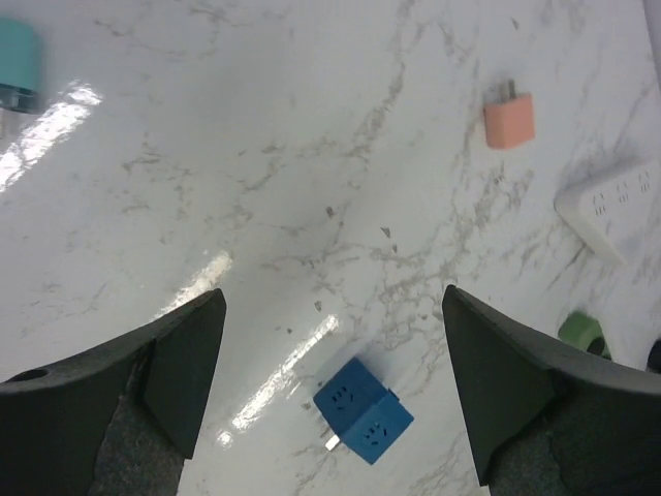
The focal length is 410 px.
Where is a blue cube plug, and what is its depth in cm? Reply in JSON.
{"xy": [364, 412], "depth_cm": 34.6}
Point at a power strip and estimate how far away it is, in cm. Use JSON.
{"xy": [606, 207], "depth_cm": 46.0}
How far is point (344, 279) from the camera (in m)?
0.368
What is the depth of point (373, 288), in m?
0.386
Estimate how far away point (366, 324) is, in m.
0.394
